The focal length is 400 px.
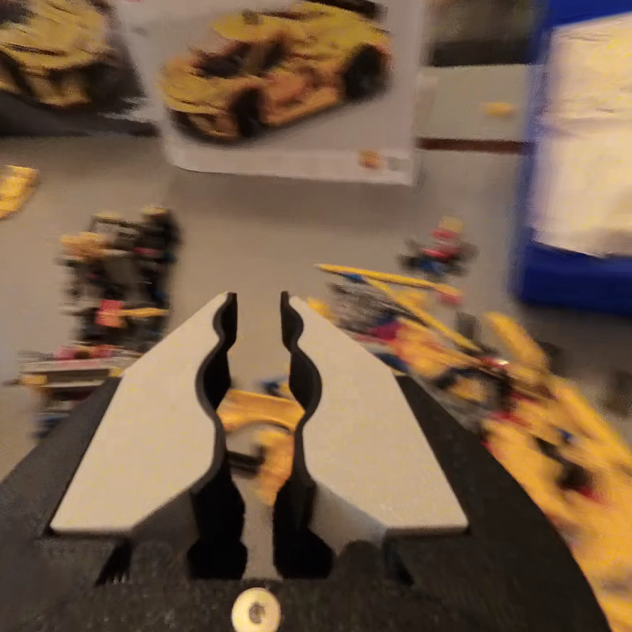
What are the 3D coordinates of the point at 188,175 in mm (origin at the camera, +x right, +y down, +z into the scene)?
(-148, -157, 447)

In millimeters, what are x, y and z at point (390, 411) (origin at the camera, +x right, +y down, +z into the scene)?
(15, 21, 87)

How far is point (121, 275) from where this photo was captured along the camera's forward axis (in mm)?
306

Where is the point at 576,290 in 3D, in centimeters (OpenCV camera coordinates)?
(14.0, -1.2, 24.2)

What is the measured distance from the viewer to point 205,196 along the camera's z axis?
1.367ft

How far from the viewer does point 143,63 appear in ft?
1.25

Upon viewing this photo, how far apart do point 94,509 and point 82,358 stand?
247 mm

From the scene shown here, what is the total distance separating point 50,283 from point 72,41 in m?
0.31

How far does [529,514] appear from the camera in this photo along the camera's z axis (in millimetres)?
69

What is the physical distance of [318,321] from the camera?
0.384ft

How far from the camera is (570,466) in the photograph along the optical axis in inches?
7.86

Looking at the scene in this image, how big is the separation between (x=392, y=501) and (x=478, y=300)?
246mm

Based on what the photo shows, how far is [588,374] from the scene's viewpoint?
249mm

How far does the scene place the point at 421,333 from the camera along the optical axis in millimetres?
266

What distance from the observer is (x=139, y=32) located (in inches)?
14.30
